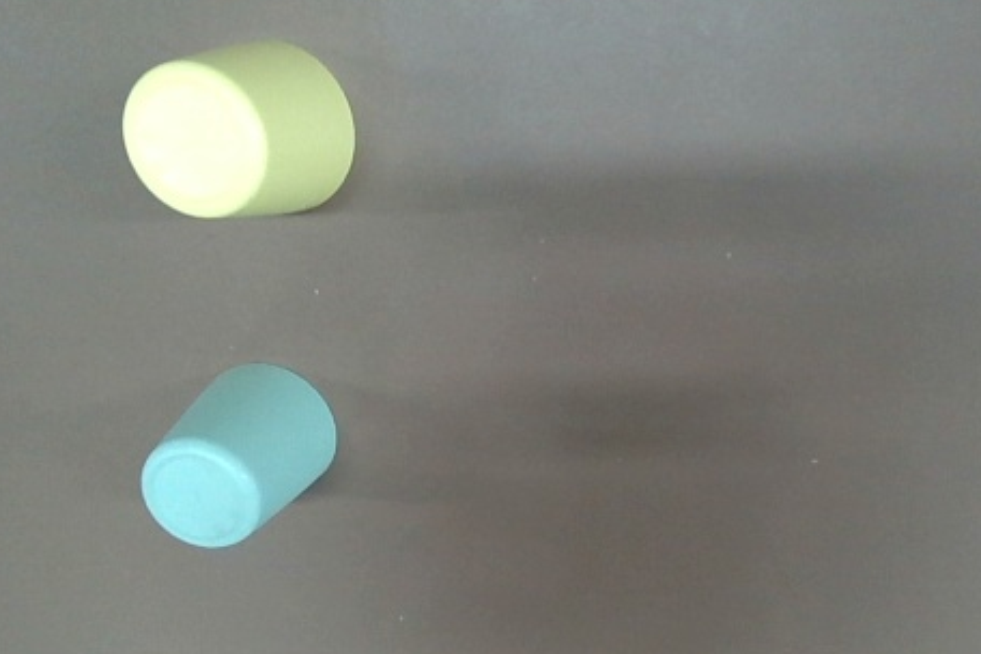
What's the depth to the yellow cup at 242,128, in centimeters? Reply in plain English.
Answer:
The yellow cup at 242,128 sits 31.1 cm from the camera.
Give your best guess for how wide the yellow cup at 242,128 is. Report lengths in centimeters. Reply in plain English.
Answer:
A gripper closing on the yellow cup at 242,128 needs an opening of about 6.8 cm.
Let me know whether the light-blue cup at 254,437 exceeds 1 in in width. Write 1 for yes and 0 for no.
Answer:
1
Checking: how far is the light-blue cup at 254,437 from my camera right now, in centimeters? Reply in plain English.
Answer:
The distance from the camera to the light-blue cup at 254,437 is 39.0 cm.
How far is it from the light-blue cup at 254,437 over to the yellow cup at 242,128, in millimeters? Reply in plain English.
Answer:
Taking depth into account, the light-blue cup at 254,437 and the yellow cup at 242,128 are 141 mm apart.
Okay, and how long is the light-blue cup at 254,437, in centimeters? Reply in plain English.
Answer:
The longest measurement of the light-blue cup at 254,437 is around 10.1 cm.
